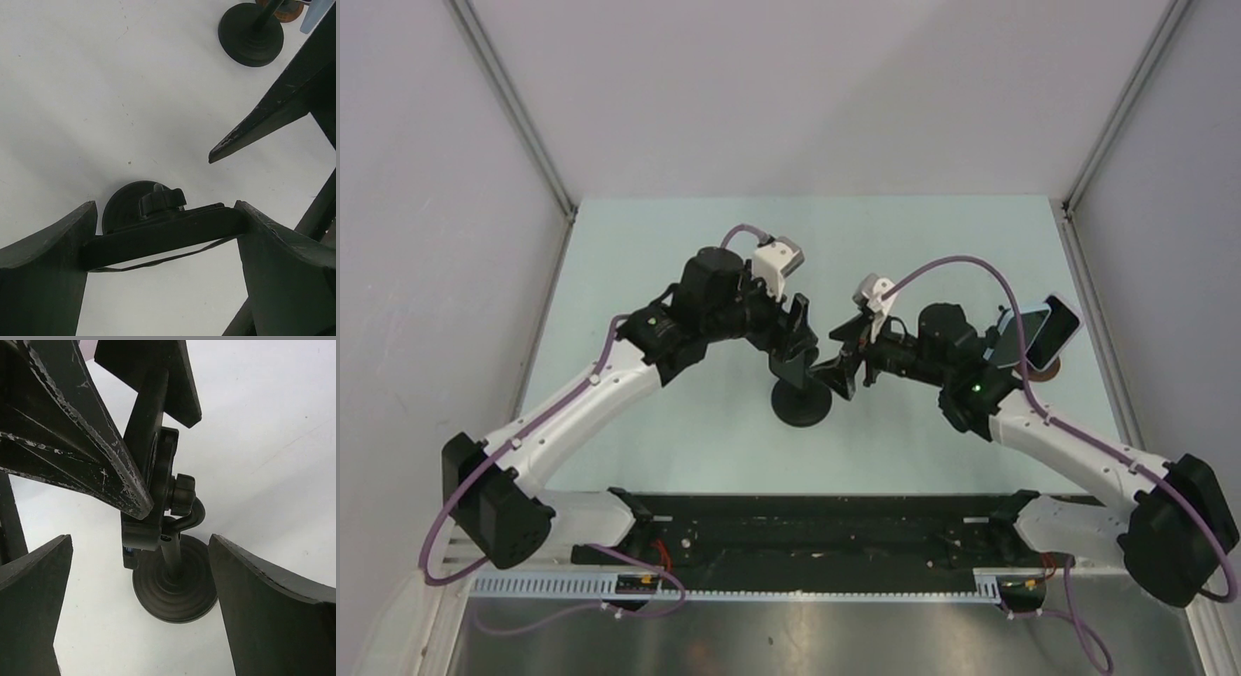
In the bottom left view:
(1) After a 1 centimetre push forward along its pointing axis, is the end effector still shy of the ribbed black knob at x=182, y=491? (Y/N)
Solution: Y
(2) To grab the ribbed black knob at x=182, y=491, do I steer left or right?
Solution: right
